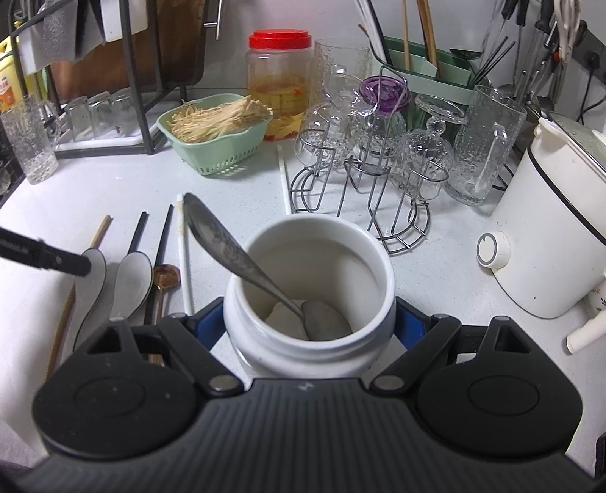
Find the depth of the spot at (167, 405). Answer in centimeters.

4.4 cm

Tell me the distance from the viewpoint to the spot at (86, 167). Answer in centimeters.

34.8 cm

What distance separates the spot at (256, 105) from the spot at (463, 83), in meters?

0.309 m

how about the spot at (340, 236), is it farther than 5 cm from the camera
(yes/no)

yes

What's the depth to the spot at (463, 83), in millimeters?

335 mm

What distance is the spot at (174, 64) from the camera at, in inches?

13.5 in

